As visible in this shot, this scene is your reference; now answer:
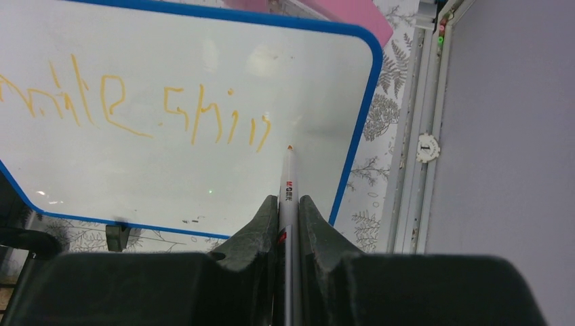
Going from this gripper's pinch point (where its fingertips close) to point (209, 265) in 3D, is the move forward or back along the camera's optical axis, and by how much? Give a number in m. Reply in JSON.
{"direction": "back", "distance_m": 0.111}

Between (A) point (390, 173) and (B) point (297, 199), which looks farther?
(A) point (390, 173)

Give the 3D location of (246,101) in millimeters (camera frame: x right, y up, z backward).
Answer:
(-29, 43, -196)

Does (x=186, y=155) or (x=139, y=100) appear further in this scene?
(x=186, y=155)

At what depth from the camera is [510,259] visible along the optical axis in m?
0.246

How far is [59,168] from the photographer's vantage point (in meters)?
0.251

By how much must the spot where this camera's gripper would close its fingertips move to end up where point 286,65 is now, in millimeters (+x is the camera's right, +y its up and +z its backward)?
(-2, 79, -28)

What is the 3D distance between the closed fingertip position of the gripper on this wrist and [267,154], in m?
0.080

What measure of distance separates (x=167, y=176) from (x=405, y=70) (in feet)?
0.970

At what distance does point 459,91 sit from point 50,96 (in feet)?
1.394

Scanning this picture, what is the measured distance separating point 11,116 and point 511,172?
418 millimetres

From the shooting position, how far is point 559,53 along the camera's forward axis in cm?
24.1

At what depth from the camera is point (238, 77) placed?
18.5 centimetres

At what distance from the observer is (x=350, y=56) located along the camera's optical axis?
6.74 inches

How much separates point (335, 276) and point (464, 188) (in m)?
0.342

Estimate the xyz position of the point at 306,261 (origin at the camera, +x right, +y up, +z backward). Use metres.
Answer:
(0.004, -0.027, -0.082)

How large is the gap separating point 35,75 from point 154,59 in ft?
0.289

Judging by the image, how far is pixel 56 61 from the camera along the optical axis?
188 mm

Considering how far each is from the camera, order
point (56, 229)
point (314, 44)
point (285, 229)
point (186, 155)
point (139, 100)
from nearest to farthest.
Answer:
point (285, 229), point (314, 44), point (139, 100), point (186, 155), point (56, 229)

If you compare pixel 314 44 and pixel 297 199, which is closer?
pixel 297 199

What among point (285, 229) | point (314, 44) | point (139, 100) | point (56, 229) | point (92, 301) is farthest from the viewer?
point (56, 229)

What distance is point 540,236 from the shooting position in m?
0.223

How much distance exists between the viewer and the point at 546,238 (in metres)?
0.218

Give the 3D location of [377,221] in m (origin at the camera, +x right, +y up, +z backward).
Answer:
(0.096, -0.061, -0.325)

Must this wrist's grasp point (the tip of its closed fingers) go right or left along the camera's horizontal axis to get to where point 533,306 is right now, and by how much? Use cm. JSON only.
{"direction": "right", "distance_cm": 2.6}

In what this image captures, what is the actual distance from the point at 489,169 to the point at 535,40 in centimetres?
12.5

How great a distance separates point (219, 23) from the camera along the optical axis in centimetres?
16.5
